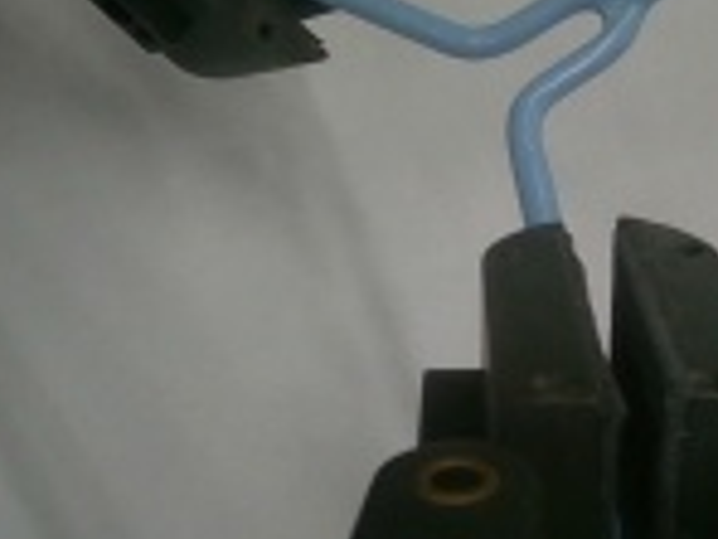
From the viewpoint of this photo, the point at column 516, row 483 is 7 cm away.
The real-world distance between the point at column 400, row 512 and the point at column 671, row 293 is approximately 3 cm.
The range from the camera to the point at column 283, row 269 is 19 cm.
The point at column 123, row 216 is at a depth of 19 cm.
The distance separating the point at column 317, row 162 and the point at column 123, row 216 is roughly 4 cm.
